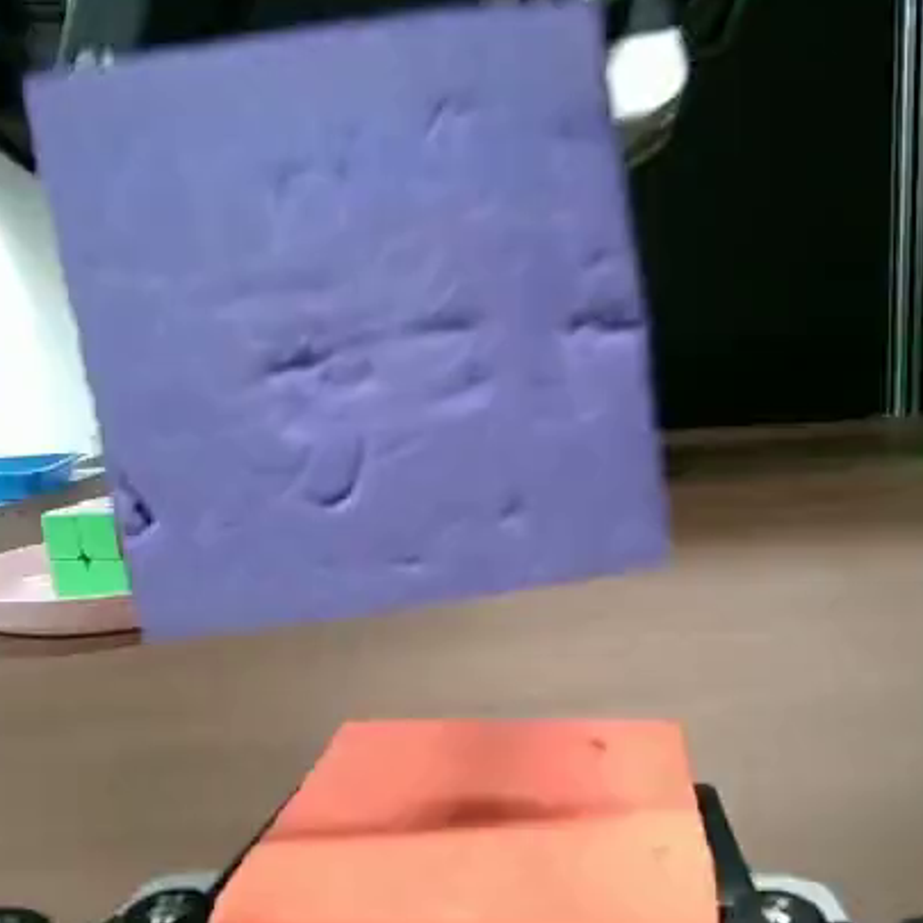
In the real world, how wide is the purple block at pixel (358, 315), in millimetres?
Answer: 56 mm
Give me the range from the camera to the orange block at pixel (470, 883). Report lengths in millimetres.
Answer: 109 mm
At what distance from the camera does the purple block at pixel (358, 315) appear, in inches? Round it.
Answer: 3 in
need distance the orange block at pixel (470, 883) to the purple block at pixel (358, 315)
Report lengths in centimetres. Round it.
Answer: 7 cm
